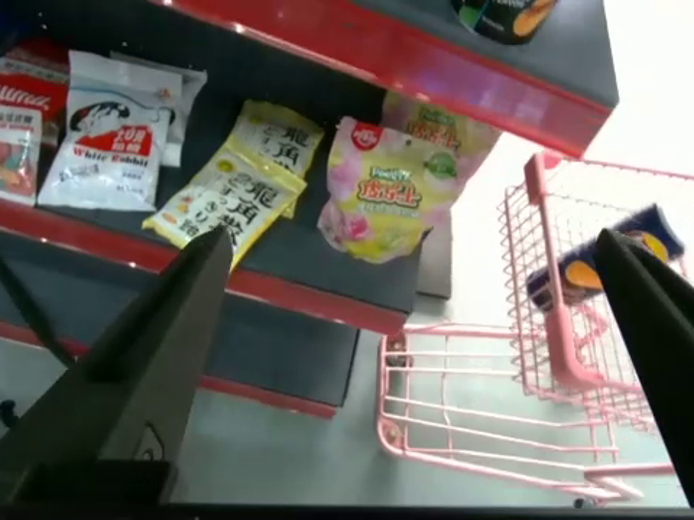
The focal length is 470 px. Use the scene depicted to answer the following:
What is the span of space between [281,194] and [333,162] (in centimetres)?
13.3

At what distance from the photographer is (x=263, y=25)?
1.005ft

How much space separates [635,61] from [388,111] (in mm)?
2241

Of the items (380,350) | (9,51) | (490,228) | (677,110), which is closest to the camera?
(9,51)

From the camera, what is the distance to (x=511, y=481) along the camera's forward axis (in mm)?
1116

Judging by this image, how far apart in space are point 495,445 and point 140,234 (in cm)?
93.1

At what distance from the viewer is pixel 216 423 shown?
1.023m

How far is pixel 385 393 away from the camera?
1005mm

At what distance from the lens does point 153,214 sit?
2.110 ft

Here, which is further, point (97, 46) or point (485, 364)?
point (485, 364)

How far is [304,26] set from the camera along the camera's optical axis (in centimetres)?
30.5

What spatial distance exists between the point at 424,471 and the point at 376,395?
230mm

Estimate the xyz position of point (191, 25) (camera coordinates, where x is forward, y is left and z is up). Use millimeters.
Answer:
(689, 220, 334)

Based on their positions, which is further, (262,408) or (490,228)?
(490,228)

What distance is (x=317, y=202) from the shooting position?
722 millimetres

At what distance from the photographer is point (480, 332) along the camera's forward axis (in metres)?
1.156

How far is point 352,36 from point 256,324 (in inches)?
30.96

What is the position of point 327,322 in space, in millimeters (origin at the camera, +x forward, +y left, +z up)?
(1055, 41, -140)

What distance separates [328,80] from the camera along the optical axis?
2.356ft

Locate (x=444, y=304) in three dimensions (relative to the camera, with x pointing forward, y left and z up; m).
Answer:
(1.330, -0.277, -0.126)

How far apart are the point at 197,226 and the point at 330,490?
682 millimetres

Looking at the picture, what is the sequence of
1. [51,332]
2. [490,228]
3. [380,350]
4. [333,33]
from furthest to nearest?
[490,228], [380,350], [51,332], [333,33]

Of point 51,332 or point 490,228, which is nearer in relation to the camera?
point 51,332
